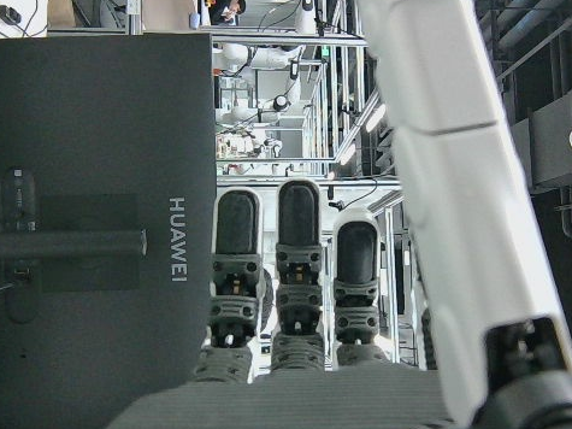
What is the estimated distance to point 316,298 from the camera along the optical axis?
212mm

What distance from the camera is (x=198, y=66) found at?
2.406ft

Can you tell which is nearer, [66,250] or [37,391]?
[66,250]

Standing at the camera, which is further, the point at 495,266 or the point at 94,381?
the point at 94,381

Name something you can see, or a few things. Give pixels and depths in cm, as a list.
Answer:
- big black monitor (71,236): 64.2 cm

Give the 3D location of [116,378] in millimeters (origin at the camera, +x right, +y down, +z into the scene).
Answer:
(-213, 207, 710)

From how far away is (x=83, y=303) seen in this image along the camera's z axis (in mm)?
715

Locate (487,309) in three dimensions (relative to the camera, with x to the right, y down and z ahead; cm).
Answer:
(3.3, 1.6, 9.1)

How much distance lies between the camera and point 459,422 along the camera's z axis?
108 millimetres

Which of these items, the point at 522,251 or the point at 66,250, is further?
the point at 66,250

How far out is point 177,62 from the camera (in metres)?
0.733

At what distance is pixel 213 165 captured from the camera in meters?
0.731

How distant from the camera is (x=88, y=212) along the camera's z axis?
720 millimetres

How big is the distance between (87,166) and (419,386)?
63.8 centimetres

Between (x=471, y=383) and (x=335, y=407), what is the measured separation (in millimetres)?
69

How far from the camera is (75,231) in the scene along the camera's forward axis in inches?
25.58

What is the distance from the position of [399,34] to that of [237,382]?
0.399 ft

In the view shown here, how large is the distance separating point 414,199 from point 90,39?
2.258ft
